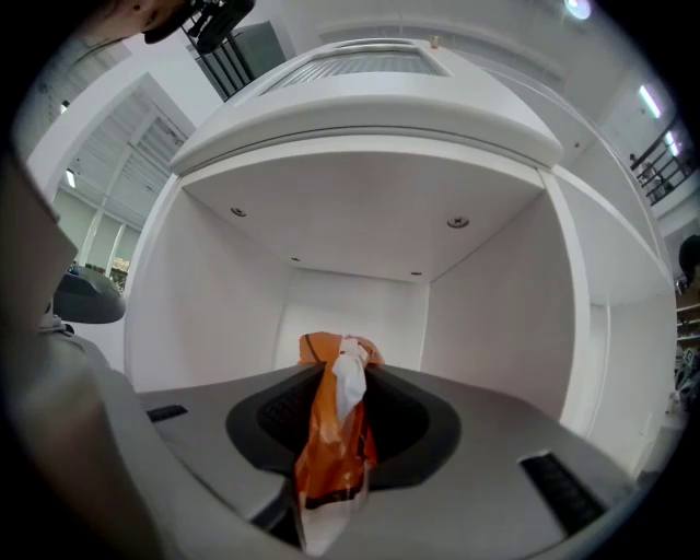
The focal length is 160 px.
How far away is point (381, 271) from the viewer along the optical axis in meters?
0.243

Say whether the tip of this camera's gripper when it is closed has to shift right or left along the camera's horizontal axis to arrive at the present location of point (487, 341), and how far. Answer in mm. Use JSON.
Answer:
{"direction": "right", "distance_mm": 110}

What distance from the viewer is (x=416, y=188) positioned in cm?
8.3

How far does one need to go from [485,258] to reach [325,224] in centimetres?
14.1

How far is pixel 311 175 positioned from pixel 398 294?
0.226 m

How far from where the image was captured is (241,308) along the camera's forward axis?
0.186 metres

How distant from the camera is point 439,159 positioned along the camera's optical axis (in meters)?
0.062

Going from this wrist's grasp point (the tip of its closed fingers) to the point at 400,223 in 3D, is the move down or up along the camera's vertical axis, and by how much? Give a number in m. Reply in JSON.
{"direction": "up", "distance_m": 0.096}

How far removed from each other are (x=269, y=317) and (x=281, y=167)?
228 millimetres

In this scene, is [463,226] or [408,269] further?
[408,269]

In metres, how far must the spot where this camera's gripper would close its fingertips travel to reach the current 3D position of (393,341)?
0.169

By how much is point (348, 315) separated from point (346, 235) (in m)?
0.156

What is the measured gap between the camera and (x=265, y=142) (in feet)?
0.257

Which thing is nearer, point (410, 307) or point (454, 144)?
point (454, 144)

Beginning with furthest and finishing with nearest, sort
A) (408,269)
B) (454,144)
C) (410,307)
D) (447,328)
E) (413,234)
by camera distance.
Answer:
(410,307), (408,269), (447,328), (413,234), (454,144)

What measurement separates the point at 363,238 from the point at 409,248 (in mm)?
47

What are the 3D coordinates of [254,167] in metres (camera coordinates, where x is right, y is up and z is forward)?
(-0.059, 0.068, 0.081)

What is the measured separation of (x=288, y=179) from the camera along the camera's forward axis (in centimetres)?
9.1

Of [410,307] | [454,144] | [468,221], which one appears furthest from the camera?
[410,307]

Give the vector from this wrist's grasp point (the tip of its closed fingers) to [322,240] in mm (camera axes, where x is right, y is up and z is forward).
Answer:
(-23, 94, 64)

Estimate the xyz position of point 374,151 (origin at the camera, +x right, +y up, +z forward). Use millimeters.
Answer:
(11, 60, 66)

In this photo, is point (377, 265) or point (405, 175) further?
point (377, 265)

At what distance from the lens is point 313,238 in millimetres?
172

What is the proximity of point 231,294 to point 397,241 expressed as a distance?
7.57 inches

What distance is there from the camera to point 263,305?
229 millimetres

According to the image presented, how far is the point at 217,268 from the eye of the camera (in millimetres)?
147

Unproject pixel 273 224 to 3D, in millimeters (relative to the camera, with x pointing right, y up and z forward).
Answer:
(-76, 54, 150)
